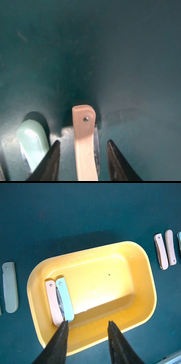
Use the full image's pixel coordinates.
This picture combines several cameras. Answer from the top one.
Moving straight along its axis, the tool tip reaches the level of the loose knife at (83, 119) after 0.8 cm.
